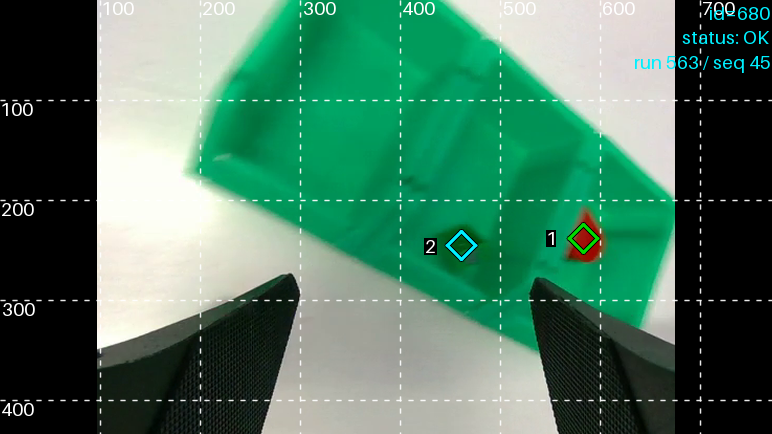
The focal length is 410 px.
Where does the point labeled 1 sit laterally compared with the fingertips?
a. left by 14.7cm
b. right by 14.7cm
b. right by 14.7cm

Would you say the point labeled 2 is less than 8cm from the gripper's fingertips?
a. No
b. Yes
a. No

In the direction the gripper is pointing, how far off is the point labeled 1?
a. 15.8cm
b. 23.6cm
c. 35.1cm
a. 15.8cm

